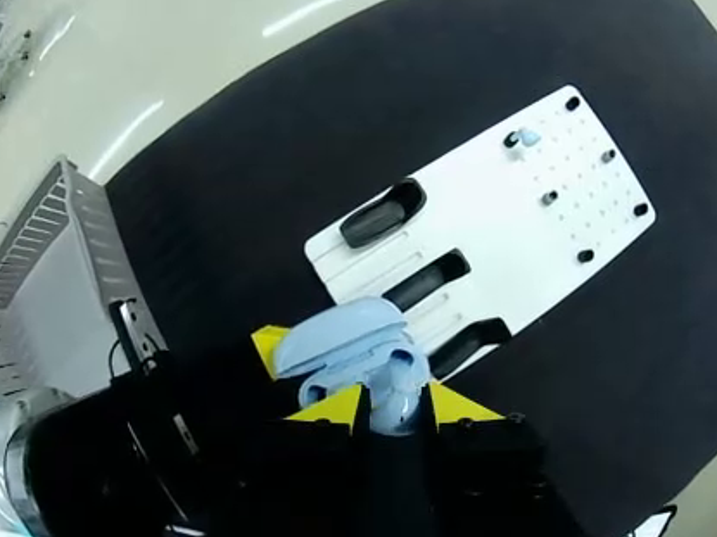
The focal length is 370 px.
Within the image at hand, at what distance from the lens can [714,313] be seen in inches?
10.03

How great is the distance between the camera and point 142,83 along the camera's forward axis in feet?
1.12

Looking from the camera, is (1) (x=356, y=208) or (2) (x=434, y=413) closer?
(2) (x=434, y=413)

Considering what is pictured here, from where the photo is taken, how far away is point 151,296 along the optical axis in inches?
12.83

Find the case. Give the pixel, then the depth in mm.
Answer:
(339, 339), 118 mm

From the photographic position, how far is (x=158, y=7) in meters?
0.35

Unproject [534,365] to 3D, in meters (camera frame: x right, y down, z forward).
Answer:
(0.149, 0.085, 0.280)

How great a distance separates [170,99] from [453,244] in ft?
1.10

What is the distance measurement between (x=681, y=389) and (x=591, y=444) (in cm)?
12.4

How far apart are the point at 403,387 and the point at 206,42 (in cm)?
41.6

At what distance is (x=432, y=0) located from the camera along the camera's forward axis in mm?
305

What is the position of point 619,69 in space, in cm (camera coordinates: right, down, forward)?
(27.6, -21.8, 27.8)

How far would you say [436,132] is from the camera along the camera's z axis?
0.30 meters

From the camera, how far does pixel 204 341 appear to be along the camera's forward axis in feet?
1.04

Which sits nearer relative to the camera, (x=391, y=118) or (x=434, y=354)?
(x=434, y=354)

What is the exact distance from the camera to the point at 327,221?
0.31 m

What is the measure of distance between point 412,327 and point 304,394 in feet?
0.57
